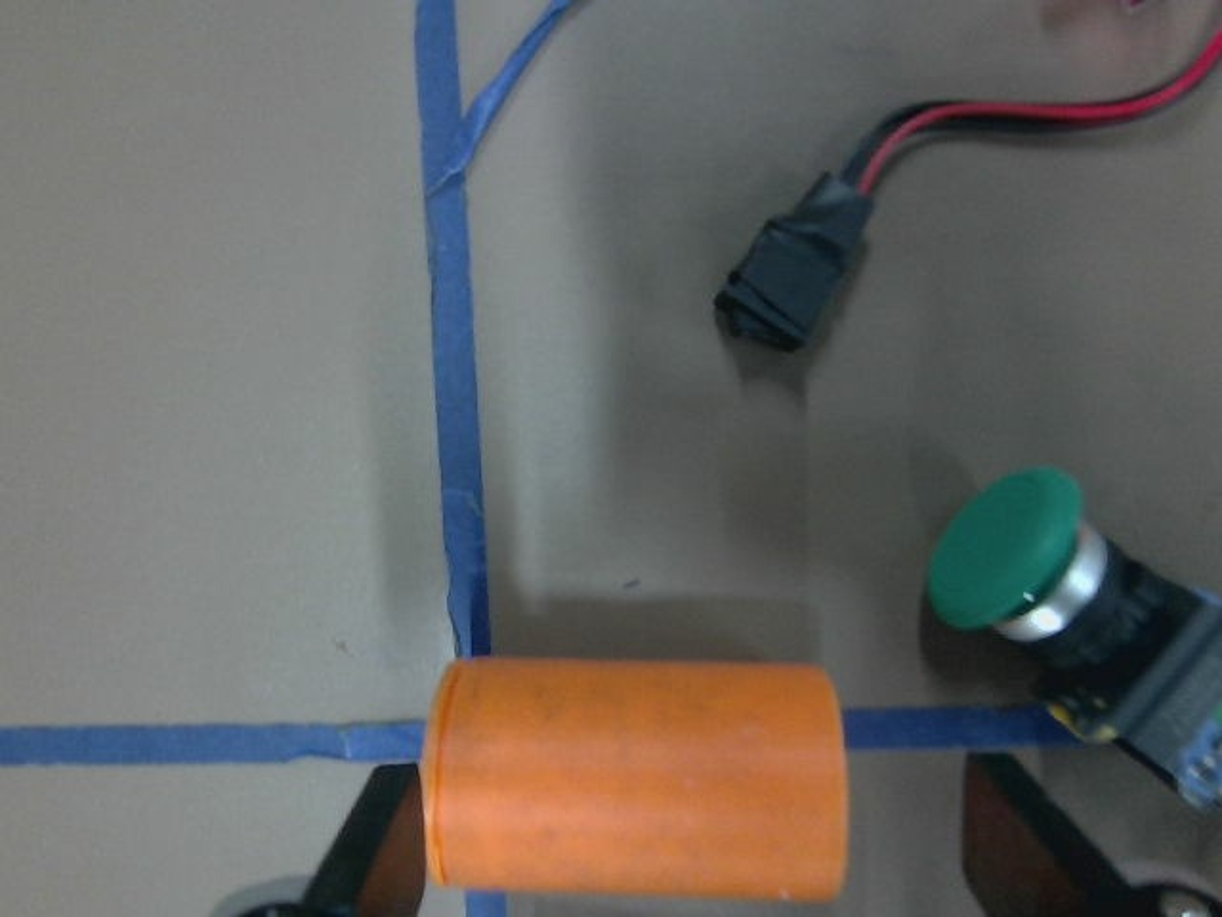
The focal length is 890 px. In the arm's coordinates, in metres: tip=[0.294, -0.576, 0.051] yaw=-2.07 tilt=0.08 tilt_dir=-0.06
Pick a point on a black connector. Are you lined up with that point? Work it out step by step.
Black connector: at (793, 287)
Going straight down, the gripper lands at: (684, 779)
Gap right in the picture ≈ 0.026 m
Gap up in the picture ≈ 0.093 m
Picture right, in the arm's axes = (cos(yaw), sin(yaw)) = (cos(-2.07), sin(-2.07)) = (-0.479, -0.878)
Picture up, in the arm's axes = (-sin(yaw), cos(yaw)) = (0.878, -0.479)
Move = gap right × picture right + gap up × picture up = 0.026 × (-0.479, -0.878) + 0.093 × (0.878, -0.479) = (0.069, -0.067) m
Goal = tip + move = (0.294, -0.576) + (0.069, -0.067) = (0.363, -0.643) m
Length of the move = √(0.069² + (-0.067)²) = 0.096 m
Lined up (within 0.02 m)? 0.096 ≥ 0.02, so no
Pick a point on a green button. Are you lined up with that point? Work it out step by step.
Green button: at (1012, 556)
Going straight down, the gripper lands at: (684, 779)
Gap right in the picture ≈ 0.065 m
Gap up in the picture ≈ 0.037 m
Picture right, in the arm's axes = (cos(yaw), sin(yaw)) = (cos(-2.07), sin(-2.07)) = (-0.479, -0.878)
Picture up, in the arm's axes = (-sin(yaw), cos(yaw)) = (0.878, -0.479)
Move = gap right × picture right + gap up × picture up = 0.065 × (-0.479, -0.878) + 0.037 × (0.878, -0.479) = (0.001, -0.075) m
Goal = tip + move = (0.294, -0.576) + (0.001, -0.075) = (0.295, -0.651) m
Length of the move = √(0.001² + (-0.075)²) = 0.075 m
Lined up (within 0.02 m)? 0.075 ≥ 0.02, so no
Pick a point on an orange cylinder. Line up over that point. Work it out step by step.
Orange cylinder: at (636, 776)
Going straight down, the gripper lands at: (684, 779)
Gap right in the picture ≈ -0.009 m
Gap up in the picture ≈ 0.001 m
Picture right, in the arm's axes = (cos(yaw), sin(yaw)) = (cos(-2.07), sin(-2.07)) = (-0.479, -0.878)
Picture up, in the arm's axes = (-sin(yaw), cos(yaw)) = (0.878, -0.479)
Move = gap right × picture right + gap up × picture up = -0.009 × (-0.479, -0.878) + 0.001 × (0.878, -0.479) = (0.005, 0.007) m
Goal = tip + move = (0.294, -0.576) + (0.005, 0.007) = (0.299, -0.569) m
Length of the move = √(0.005² + 0.007²) = 0.009 m
Lined up to begin with (within 0.02 m)? 0.009 < 0.02, so yes
